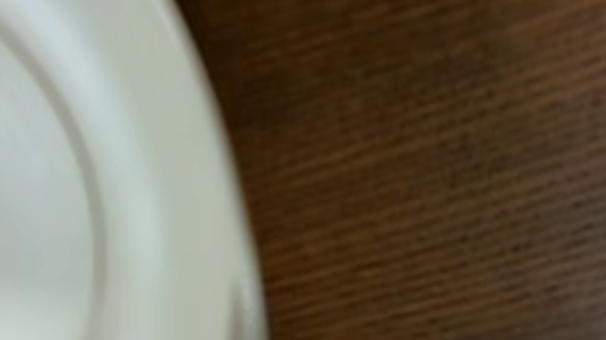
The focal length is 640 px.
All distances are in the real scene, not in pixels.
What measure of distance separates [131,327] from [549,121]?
0.09 meters

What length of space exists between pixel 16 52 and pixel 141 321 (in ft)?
0.19

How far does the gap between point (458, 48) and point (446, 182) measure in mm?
24

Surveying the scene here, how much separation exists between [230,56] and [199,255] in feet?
0.13

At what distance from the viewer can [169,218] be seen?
120 millimetres

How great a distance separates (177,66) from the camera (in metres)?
0.12

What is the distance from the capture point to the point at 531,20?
11.2 centimetres

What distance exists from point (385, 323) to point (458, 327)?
0.044 feet

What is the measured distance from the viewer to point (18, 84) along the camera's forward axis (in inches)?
4.52

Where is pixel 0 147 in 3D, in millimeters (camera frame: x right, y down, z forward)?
(-58, -4, 118)

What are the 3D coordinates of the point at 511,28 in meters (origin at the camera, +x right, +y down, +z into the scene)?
(0.035, -0.024, 0.112)

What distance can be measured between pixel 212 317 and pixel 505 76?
0.07 metres

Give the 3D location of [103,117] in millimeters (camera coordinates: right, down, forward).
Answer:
(-37, -10, 116)

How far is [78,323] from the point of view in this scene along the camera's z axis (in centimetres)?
12.6

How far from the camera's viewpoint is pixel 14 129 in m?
0.12

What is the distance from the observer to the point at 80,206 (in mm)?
120

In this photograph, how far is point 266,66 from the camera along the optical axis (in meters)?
0.12

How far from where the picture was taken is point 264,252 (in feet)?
0.41
